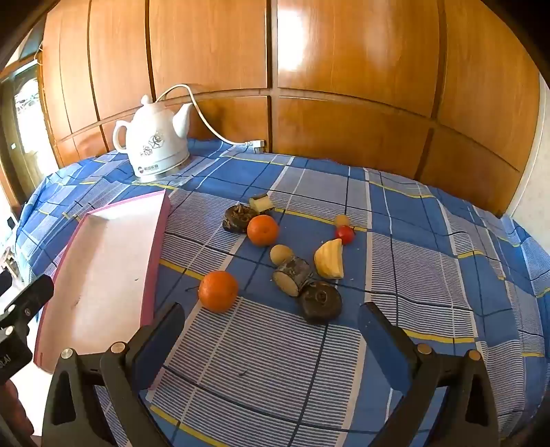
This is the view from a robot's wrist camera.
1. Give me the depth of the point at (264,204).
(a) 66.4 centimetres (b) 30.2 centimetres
b
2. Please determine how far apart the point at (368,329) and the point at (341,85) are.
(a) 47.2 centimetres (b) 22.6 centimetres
a
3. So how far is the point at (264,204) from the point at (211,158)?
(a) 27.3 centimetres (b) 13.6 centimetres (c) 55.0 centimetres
a
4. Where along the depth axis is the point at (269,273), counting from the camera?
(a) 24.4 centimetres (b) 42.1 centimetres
a
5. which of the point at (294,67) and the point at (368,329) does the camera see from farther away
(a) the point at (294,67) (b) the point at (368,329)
a
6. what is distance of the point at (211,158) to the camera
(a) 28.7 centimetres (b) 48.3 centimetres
b
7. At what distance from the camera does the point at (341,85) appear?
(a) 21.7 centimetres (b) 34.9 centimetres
b
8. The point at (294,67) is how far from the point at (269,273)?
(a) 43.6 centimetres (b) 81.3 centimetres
a
